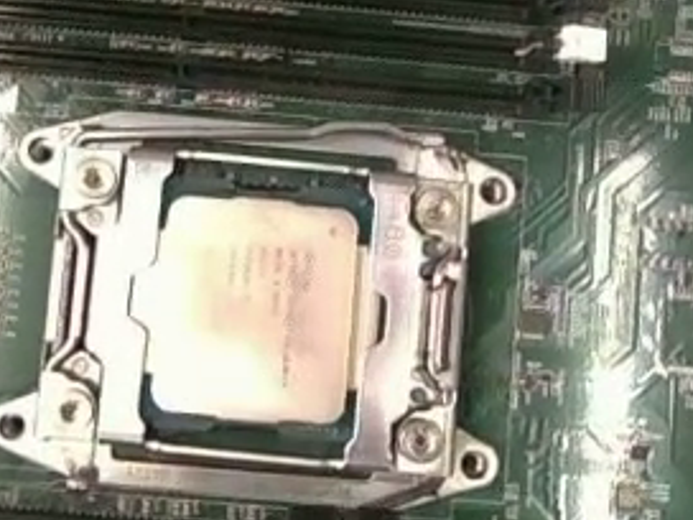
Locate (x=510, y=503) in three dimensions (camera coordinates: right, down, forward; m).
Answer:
(0.033, 0.049, 0.214)

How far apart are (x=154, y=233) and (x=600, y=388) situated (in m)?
0.10

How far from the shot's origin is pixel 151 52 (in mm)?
204

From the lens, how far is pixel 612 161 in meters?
0.22

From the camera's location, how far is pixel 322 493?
0.680ft

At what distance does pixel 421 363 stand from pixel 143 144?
0.232ft

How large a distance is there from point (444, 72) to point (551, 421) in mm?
75

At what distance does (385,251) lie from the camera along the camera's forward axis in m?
0.20

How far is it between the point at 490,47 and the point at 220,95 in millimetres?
57

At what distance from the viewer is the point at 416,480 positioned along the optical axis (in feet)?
0.69

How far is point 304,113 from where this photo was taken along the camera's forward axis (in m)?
0.21

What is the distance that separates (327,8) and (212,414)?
8.6cm

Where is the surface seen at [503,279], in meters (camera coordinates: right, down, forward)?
(0.032, 0.004, 0.213)

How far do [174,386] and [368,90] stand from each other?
2.81 inches

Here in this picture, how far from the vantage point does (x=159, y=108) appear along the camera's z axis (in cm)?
20.6

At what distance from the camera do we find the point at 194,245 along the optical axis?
199 millimetres

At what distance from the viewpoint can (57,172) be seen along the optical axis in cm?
20.3

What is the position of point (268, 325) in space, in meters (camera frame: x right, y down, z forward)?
(-0.015, 0.012, 0.200)
